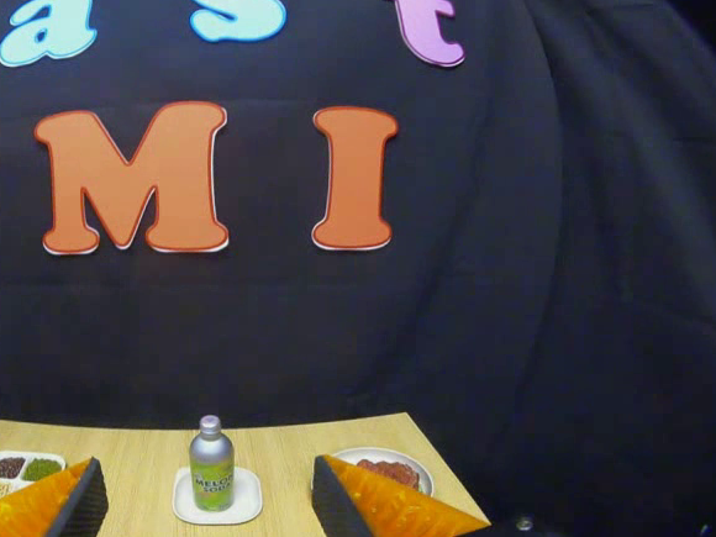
Q: Please verify whether the lens is less than 8 in from the point at (206, 482). (Y/N)
A: N
Q: Please verify whether the lens is less than 20 in from the point at (104, 316). (Y/N)
A: N
Q: Please verify whether the lens is less than 70 in from the point at (533, 315). (Y/N)
A: Y
Q: Please verify whether the lens is less than 10 in from the point at (283, 487). (Y/N)
A: N
